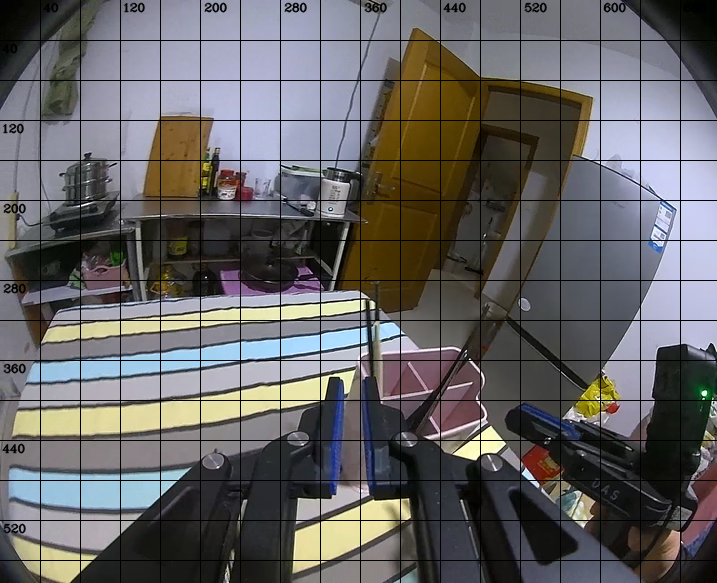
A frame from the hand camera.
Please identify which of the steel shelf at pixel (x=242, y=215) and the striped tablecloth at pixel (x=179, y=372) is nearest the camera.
the striped tablecloth
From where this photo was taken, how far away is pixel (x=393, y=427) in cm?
8.9 cm
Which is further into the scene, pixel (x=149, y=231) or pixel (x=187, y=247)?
pixel (x=187, y=247)
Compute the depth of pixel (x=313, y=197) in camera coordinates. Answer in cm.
138.2 cm
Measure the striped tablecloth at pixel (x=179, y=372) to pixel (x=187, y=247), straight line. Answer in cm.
120.1 cm
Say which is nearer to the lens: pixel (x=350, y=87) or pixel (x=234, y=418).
pixel (x=234, y=418)
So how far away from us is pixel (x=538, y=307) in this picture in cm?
93.5 cm
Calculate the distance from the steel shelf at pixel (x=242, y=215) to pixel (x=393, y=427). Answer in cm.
115.5 cm
